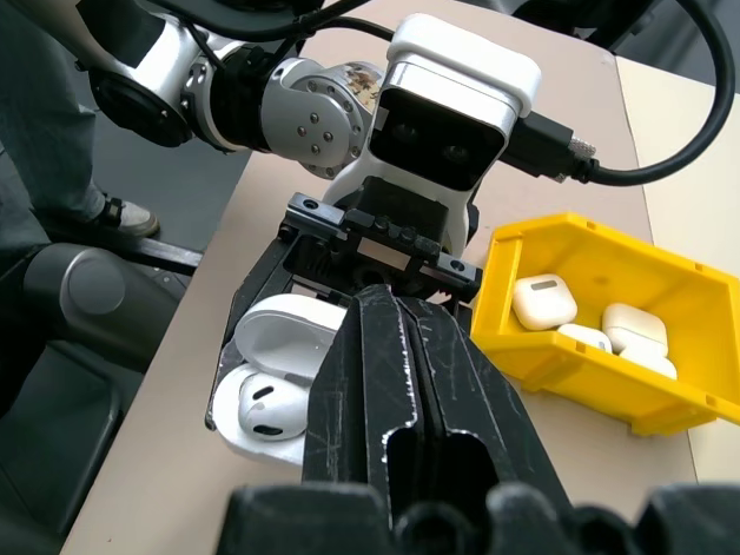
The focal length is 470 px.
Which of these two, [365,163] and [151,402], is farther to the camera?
[151,402]

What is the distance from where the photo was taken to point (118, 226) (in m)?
1.01

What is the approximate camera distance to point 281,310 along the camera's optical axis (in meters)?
0.13

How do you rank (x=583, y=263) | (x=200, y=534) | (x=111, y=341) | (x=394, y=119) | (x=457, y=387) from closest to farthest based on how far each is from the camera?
1. (x=457, y=387)
2. (x=394, y=119)
3. (x=200, y=534)
4. (x=583, y=263)
5. (x=111, y=341)

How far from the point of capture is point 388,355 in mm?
68

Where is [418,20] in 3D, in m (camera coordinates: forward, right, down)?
(0.128, 0.013, -0.071)

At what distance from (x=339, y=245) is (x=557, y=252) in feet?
0.84

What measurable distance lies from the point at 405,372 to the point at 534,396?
1.023 ft

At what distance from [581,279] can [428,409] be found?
14.07 inches

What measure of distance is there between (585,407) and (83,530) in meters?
0.34

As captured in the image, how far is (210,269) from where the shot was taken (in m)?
0.36

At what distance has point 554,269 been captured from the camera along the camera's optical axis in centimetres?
37.8

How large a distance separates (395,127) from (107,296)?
1.444 ft

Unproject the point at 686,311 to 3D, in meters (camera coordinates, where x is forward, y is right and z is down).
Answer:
(0.366, 0.248, 0.027)

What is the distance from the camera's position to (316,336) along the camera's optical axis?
13.3 cm

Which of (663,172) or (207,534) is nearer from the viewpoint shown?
(663,172)

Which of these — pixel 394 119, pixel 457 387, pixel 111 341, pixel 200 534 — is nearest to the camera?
pixel 457 387

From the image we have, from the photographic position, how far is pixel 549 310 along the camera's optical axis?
356 millimetres

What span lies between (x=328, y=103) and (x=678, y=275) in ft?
0.96

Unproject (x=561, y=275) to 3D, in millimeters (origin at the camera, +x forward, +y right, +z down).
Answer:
(381, 156, -2)

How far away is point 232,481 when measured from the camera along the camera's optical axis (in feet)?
0.96

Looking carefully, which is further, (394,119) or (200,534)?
(200,534)

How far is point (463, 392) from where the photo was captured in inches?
2.55
